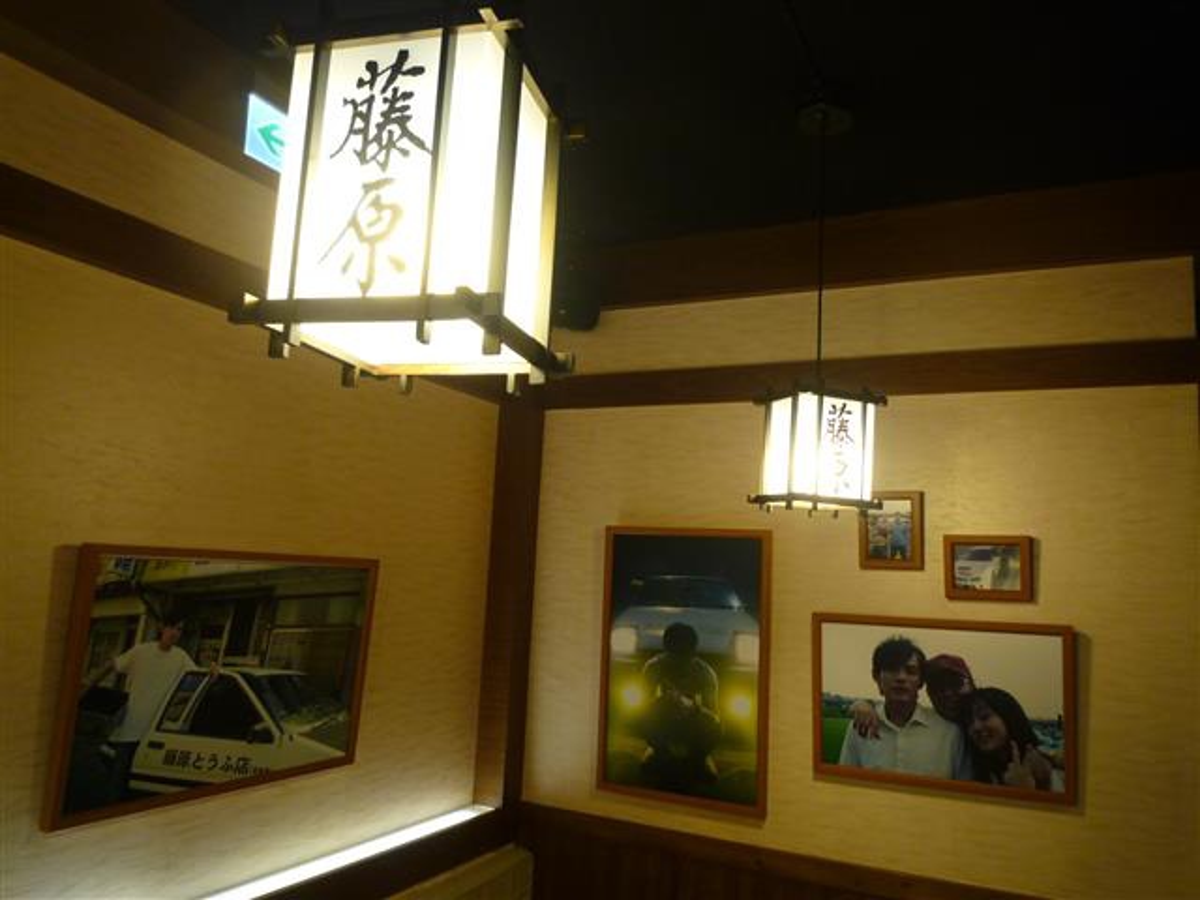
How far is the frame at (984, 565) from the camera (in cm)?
225.5
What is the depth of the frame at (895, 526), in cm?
237.1
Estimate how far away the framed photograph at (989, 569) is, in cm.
225.5
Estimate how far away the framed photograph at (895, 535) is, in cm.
237.1
